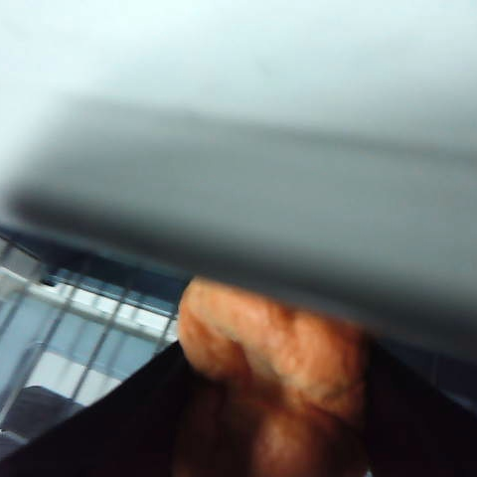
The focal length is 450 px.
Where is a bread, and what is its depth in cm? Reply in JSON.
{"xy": [275, 409], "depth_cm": 8.7}
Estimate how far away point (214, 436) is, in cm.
9.1
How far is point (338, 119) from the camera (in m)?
0.079
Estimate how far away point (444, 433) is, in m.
0.074
